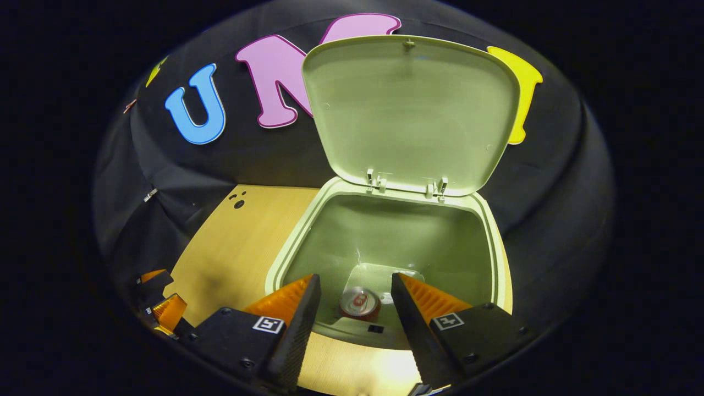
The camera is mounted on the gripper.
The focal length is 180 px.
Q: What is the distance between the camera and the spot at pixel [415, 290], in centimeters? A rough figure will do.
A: approximately 11 cm
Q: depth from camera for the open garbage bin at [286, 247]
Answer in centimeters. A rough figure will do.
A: approximately 15 cm
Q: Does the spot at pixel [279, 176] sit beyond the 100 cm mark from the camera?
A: no
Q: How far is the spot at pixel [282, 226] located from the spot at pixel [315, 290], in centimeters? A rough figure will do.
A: approximately 45 cm
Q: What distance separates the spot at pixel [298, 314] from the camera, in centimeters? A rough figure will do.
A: approximately 8 cm
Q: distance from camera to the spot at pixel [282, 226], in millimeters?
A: approximately 529 mm
